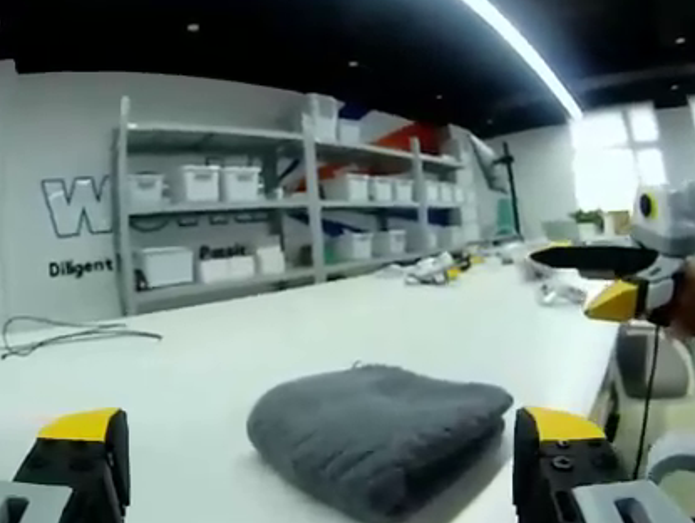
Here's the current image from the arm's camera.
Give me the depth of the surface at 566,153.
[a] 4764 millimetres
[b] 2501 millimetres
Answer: [a]
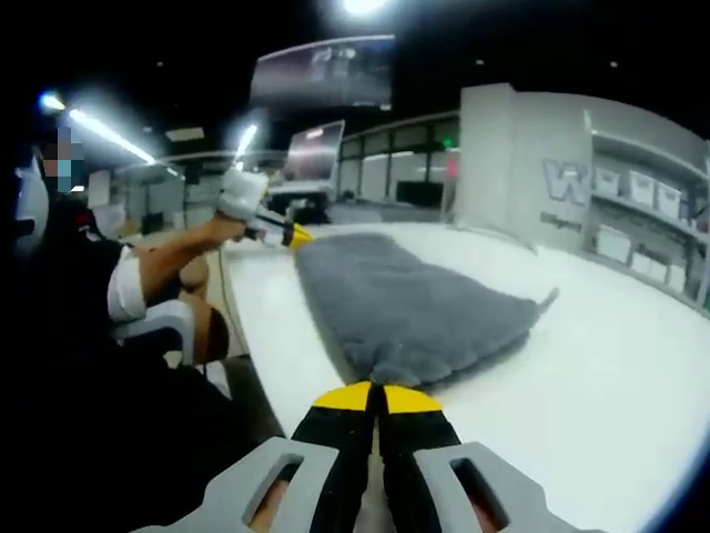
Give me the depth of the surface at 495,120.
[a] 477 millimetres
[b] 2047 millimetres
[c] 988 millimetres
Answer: [b]
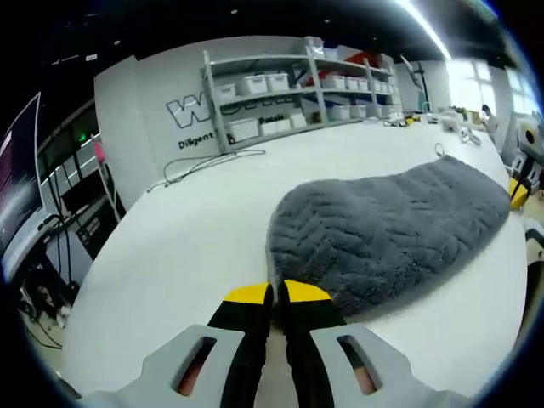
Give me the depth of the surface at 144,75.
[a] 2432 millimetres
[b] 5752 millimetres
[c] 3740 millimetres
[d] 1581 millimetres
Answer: [d]
